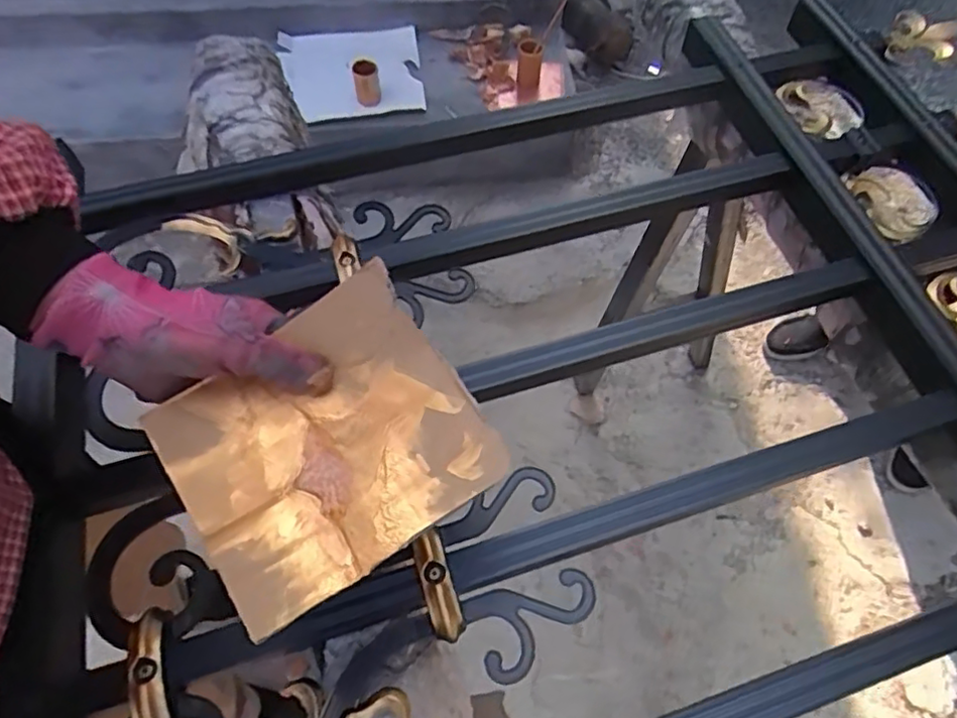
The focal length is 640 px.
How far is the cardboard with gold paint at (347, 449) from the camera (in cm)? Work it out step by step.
Edges: (203, 544), (457, 371)
True span ~ 16.4 cm
Apparent span = sqrt((457 - 203)**2 + (544 - 371)**2) = 307 px
Depth = focal length * true span / apparent span = 640 * 16.4 / 307 = 34.2 cm
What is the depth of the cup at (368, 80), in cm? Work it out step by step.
Edges: (362, 58), (372, 107)
True span ~ 10.2 cm
Apparent span = sqrt((372 - 362)**2 + (107 - 58)**2) = 50 px
Depth = focal length * true span / apparent span = 640 * 10.2 / 50 = 130.6 cm
